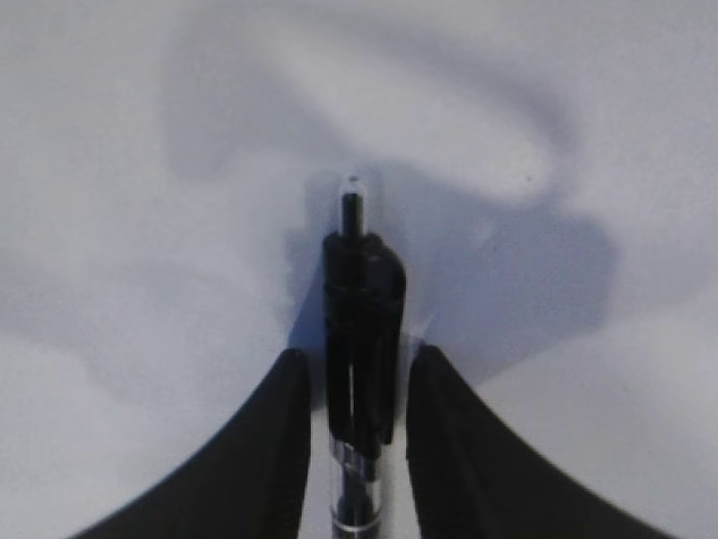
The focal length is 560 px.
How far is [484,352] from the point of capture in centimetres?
11.9

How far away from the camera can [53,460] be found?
0.136m

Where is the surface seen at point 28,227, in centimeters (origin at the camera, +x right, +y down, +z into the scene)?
(-6.5, -0.8, 11.0)

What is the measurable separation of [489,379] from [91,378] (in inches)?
3.45

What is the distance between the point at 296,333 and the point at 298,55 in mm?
56

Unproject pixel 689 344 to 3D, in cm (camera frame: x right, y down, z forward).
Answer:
(6.8, 1.5, 11.7)

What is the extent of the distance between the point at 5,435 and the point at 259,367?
2.54 inches

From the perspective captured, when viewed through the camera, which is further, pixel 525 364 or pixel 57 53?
pixel 525 364

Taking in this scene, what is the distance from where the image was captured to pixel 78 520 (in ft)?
0.474

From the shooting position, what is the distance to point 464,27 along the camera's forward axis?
0.302 feet

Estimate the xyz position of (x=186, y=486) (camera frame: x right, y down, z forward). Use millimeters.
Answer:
(-22, 27, 71)

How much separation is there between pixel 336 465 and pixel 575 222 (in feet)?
0.234

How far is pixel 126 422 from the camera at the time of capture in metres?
0.130

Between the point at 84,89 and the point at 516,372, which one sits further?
the point at 516,372

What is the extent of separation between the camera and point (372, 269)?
0.338 feet

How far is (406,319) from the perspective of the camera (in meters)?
0.116

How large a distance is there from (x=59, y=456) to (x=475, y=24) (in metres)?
0.132

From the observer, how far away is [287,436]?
89 mm

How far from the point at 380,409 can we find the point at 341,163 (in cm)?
5.1

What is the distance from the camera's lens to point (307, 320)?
11.7 cm

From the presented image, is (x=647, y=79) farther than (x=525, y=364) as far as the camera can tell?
No
